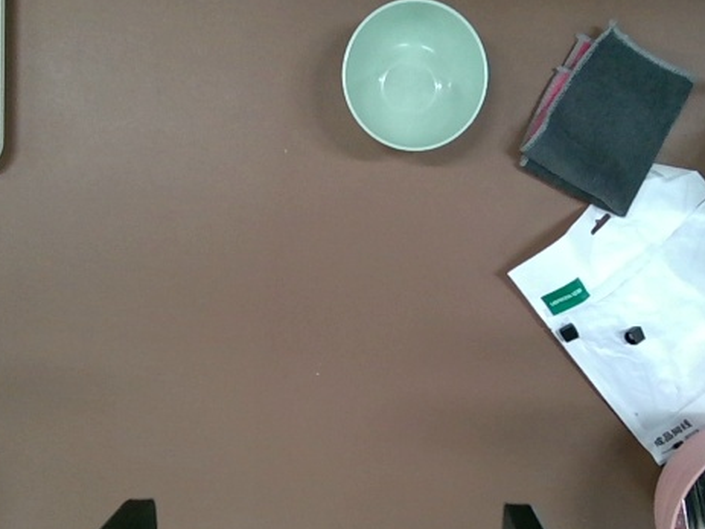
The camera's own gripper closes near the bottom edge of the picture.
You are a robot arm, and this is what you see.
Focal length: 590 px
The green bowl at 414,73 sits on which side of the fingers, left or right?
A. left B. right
B.
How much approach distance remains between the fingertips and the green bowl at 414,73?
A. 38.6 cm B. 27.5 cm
A.
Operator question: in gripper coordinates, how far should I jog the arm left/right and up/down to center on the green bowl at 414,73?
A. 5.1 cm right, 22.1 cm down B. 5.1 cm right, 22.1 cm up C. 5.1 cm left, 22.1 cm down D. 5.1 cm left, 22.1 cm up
B.
